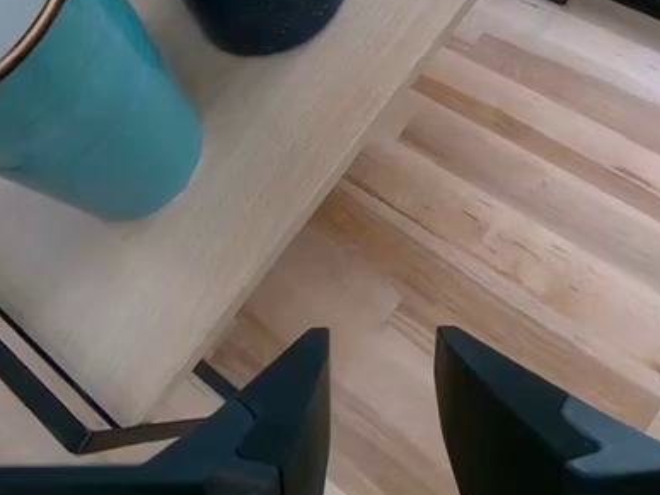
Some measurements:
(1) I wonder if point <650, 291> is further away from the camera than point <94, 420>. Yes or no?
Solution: yes
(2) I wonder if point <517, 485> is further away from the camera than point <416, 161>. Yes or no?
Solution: no
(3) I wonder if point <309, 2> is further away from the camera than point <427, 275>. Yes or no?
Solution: no
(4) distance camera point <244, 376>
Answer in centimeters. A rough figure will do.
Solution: 39
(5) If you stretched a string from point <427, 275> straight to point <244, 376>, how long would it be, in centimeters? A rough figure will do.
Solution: 15
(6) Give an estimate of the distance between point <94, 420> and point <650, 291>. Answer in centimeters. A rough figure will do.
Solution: 34
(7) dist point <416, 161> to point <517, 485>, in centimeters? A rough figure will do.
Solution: 36
